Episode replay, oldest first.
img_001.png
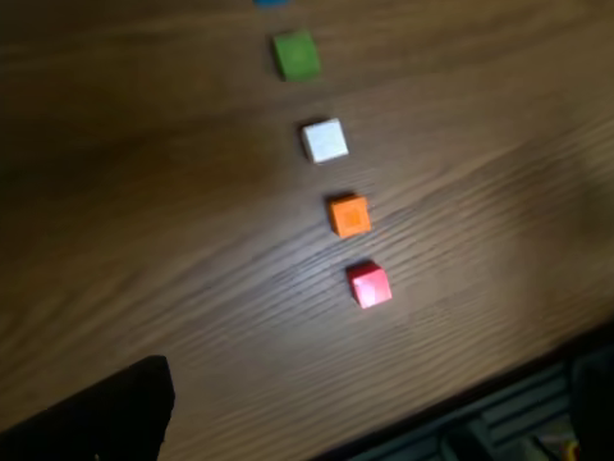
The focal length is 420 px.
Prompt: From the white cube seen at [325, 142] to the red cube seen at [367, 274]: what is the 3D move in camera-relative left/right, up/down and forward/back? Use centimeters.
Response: right: 3.2 cm, then down: 10.0 cm, then forward: 1.1 cm

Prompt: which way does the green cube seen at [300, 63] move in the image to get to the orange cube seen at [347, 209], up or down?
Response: down

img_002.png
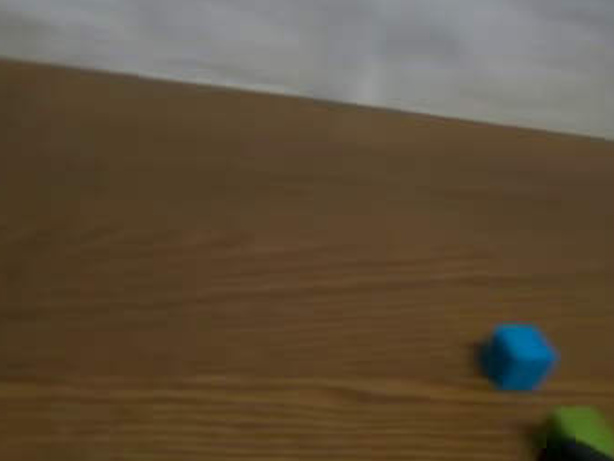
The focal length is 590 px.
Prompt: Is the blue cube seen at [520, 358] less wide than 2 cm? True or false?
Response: false

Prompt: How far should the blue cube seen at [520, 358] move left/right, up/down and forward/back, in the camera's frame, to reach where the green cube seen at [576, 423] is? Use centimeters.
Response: right: 1.3 cm, then down: 2.7 cm, then back: 3.2 cm

